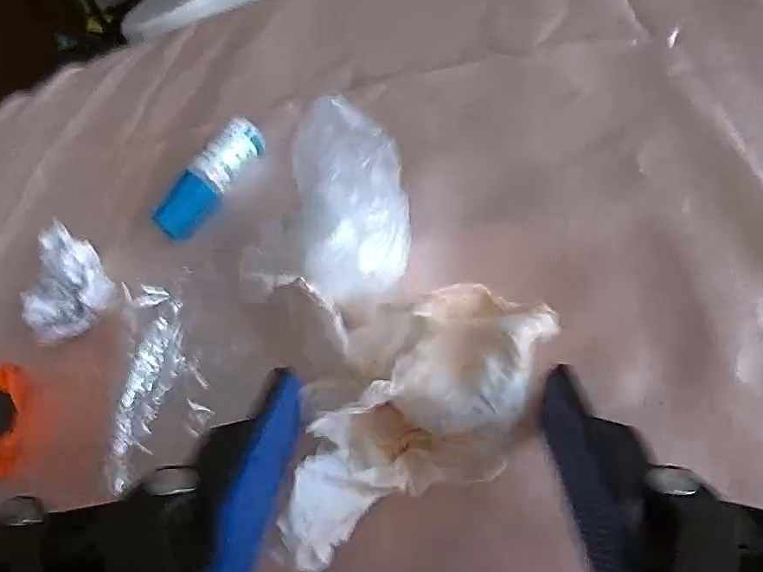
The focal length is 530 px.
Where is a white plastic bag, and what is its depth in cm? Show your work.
Position in the image: (353, 199)
Edge pixels: (299, 204), (405, 194)
Size in the image = sqrt((405 - 299)^2 + (204 - 194)^2) = 106 px
Real size: about 2.7 cm
Distance = focal length * real size / size in the image = 530 * 2.7 / 106 = 13.5 cm
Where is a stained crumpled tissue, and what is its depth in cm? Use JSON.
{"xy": [444, 389], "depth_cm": 11.0}
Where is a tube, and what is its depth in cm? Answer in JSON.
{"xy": [208, 188], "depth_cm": 19.8}
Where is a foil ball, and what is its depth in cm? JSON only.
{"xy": [66, 280], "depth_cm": 16.4}
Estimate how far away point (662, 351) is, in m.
0.12
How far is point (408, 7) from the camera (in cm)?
27.5
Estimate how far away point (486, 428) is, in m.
0.11
